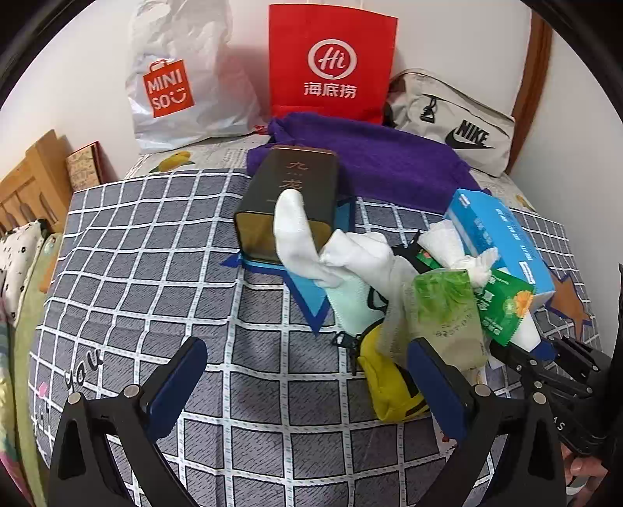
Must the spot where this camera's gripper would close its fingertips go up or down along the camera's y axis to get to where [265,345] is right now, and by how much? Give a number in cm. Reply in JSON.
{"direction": "down", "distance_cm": 2.1}

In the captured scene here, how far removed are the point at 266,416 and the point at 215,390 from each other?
40 mm

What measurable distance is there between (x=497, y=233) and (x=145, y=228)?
0.40 m

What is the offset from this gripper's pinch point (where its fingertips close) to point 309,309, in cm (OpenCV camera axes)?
(0.2, -0.3, 6.5)

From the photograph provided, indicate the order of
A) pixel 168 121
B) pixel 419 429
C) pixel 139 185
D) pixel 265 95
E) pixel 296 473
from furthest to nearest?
pixel 265 95 → pixel 168 121 → pixel 139 185 → pixel 419 429 → pixel 296 473

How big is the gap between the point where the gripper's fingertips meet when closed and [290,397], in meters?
0.06

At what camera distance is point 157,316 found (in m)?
0.18

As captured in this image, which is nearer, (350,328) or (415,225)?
(350,328)

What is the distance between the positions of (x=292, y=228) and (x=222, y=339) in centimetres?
9.6

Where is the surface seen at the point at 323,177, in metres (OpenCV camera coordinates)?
(0.015, -0.085, 0.206)

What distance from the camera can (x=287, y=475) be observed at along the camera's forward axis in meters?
0.11

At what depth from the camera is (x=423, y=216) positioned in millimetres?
279

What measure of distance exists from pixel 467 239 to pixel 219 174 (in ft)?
1.05

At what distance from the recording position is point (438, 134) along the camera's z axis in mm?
375

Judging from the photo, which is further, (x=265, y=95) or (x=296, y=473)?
(x=265, y=95)

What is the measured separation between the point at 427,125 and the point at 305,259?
0.43 meters

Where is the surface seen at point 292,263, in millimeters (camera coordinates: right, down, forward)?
(-10, -5, 170)

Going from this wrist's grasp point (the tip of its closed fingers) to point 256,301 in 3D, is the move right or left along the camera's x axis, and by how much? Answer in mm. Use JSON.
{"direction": "left", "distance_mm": 43}

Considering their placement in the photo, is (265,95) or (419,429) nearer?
(419,429)

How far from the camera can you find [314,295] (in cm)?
20.4

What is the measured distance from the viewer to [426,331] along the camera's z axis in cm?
13.9

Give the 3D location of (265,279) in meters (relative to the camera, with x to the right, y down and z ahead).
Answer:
(-0.037, 0.007, 0.212)

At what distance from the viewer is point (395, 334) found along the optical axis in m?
0.14

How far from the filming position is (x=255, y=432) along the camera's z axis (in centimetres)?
13.1

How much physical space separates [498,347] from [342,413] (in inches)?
5.51

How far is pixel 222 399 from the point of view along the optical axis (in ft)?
0.46

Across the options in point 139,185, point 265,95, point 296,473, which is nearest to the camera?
point 296,473
